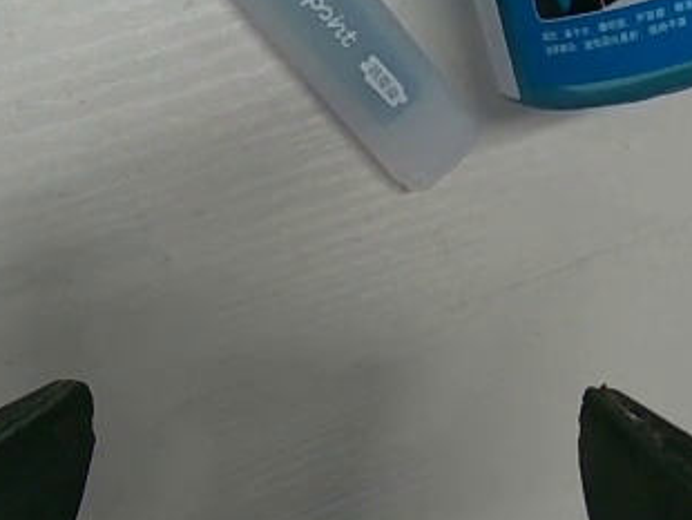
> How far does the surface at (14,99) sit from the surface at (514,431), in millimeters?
Approx. 157 mm
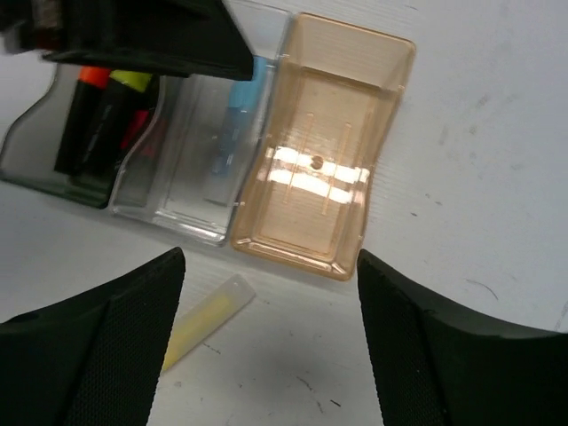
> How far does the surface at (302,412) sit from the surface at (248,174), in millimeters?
Approx. 194 mm
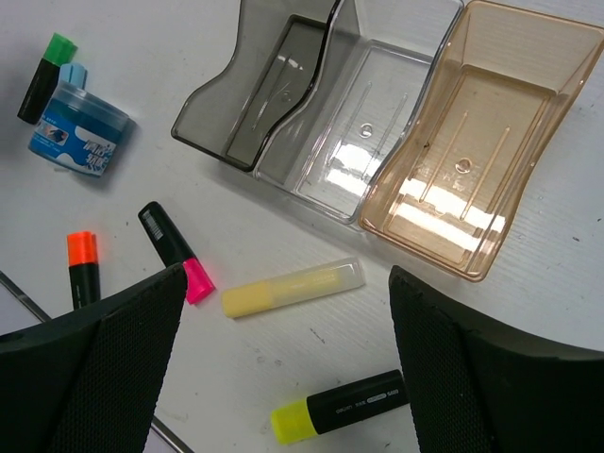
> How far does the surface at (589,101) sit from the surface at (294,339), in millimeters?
Approx. 278 mm
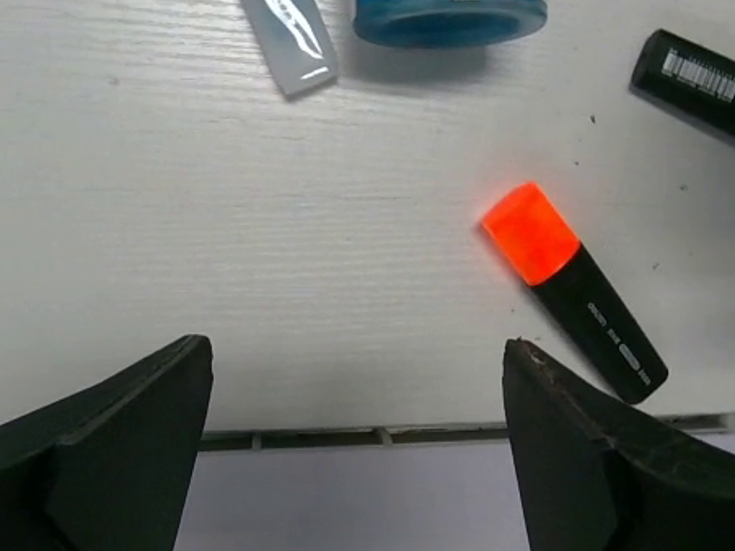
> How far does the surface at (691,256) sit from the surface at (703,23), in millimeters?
Approx. 97 mm
